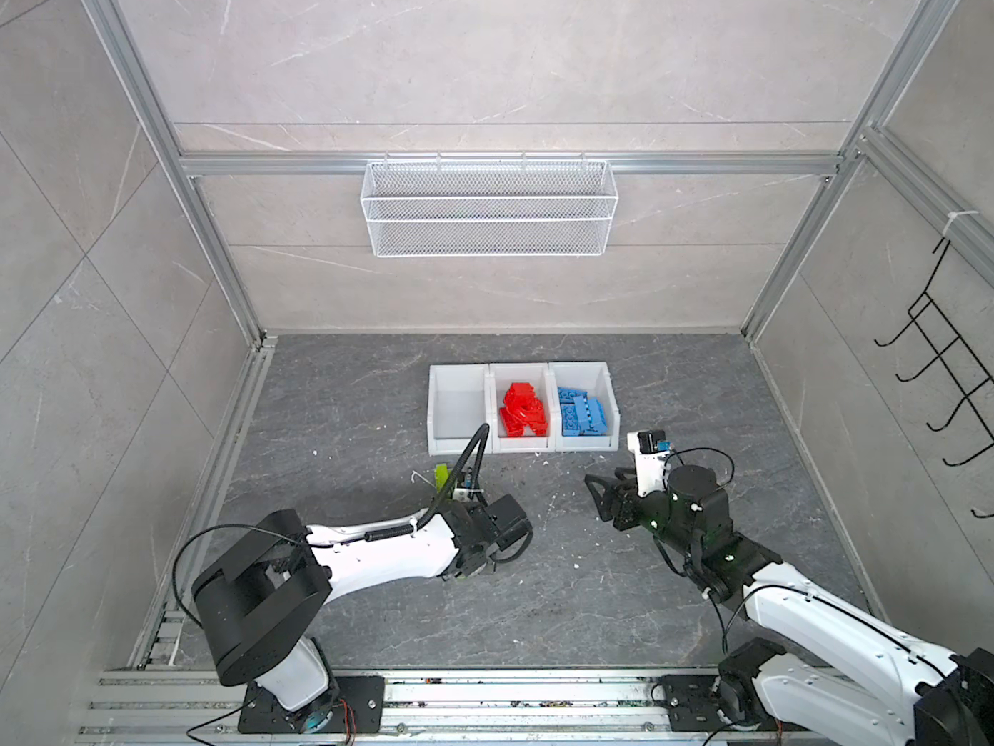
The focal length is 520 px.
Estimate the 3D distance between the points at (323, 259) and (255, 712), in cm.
81.4
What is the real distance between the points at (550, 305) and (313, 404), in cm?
57.5
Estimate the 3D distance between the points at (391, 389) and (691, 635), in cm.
71.9
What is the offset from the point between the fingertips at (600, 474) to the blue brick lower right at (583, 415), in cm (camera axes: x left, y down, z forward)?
-0.6, -8.2, 17.1
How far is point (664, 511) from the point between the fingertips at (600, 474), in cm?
14.4
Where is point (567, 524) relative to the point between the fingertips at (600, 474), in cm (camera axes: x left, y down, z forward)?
3.9, 10.7, 9.0
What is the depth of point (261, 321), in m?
1.248
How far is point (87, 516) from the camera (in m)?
0.754
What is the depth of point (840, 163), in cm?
93.6
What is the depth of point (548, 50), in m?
0.806
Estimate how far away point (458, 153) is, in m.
0.929
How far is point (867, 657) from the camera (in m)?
0.470
